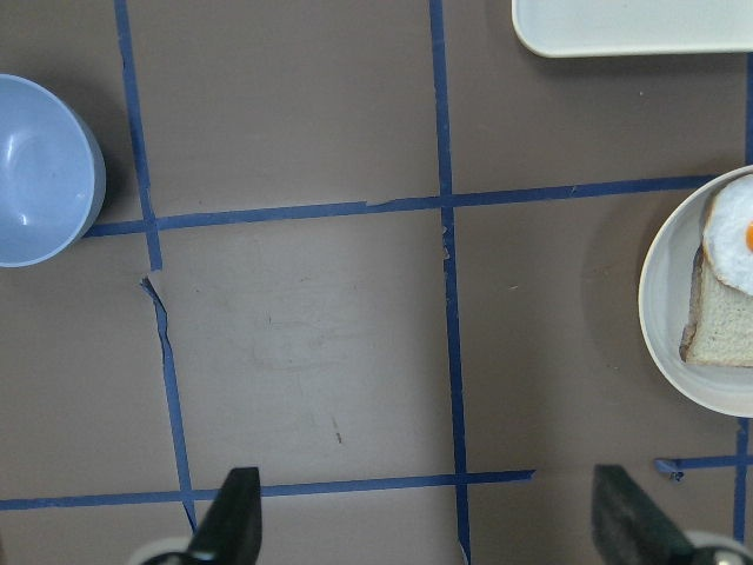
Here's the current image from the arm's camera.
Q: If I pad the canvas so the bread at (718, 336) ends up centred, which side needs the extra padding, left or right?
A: right
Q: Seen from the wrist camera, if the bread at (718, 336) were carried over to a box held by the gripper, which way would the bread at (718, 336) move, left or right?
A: left
